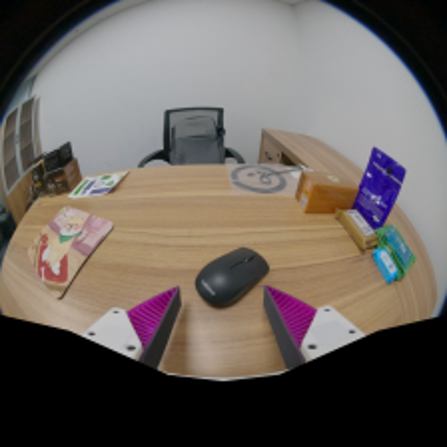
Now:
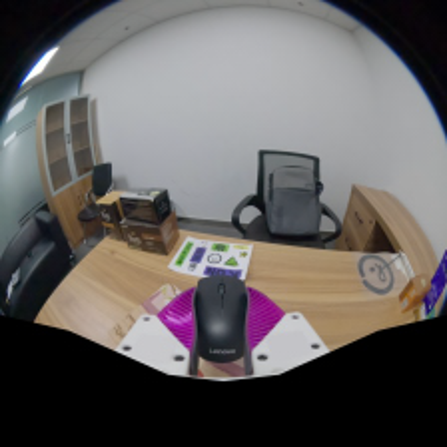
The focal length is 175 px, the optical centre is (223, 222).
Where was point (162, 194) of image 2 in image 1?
[66, 144]
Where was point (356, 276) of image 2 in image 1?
[225, 178]
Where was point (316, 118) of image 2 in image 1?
[227, 78]
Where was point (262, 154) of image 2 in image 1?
[168, 113]
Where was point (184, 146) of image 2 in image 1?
[106, 121]
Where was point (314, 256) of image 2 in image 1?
[182, 169]
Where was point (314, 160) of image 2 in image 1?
[218, 111]
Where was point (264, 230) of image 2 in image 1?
hidden
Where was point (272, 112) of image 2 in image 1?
[184, 78]
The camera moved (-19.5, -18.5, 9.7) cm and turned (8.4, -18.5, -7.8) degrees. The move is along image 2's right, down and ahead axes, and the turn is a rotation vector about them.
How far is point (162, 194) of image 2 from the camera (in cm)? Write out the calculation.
Same point in image 1: (66, 144)
Lens distortion: too large to triangulate
Depth ≈ 42.2 cm
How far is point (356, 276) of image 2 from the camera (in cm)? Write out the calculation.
Same point in image 1: (225, 178)
Lens distortion: too large to triangulate
Depth ≈ 35.2 cm
